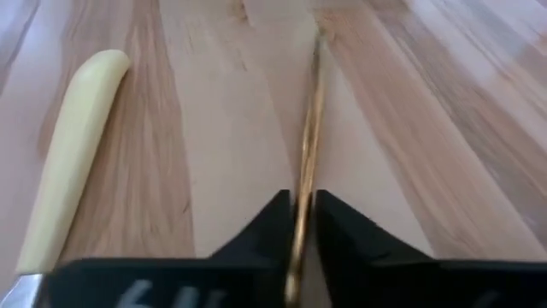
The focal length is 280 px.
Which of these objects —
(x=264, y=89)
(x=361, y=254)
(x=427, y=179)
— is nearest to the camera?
(x=361, y=254)

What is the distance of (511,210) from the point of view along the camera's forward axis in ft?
0.359

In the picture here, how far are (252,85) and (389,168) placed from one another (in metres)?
0.074

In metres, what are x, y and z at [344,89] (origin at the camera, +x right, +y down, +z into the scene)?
(0.032, -0.032, 0.136)

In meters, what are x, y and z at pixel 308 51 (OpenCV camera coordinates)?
(0.016, -0.053, 0.140)

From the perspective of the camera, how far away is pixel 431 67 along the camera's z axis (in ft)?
0.459

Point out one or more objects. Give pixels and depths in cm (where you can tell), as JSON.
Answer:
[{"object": "pale yellow handle", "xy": [69, 162]}, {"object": "thin bronze-gold utensil", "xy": [309, 145], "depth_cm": 12.0}]

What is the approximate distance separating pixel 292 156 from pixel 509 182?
91 millimetres

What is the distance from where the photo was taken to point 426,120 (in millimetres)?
129

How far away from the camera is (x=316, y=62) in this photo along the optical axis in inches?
5.55

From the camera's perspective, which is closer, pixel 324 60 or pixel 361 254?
pixel 361 254

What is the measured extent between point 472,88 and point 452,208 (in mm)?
64

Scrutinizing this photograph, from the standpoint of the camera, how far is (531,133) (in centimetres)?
12.2

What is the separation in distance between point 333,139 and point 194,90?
0.215ft

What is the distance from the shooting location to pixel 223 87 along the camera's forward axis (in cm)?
13.0

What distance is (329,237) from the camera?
83 mm

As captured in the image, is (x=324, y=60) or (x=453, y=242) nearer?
(x=453, y=242)

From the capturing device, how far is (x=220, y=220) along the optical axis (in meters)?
0.099
